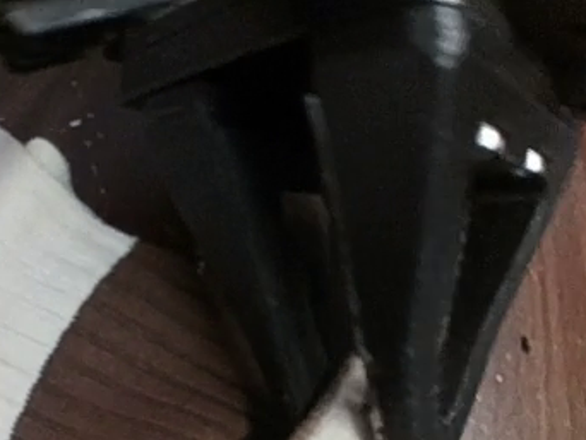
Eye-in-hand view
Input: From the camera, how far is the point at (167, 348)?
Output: 11.8 cm
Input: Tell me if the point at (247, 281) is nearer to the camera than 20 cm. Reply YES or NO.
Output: YES
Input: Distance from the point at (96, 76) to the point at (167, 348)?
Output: 9.1 cm
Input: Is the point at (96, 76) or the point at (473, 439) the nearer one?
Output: the point at (473, 439)
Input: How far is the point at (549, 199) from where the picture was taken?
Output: 10.1 cm
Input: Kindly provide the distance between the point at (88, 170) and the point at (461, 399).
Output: 10.6 cm
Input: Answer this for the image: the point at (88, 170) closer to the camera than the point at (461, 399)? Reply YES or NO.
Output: NO
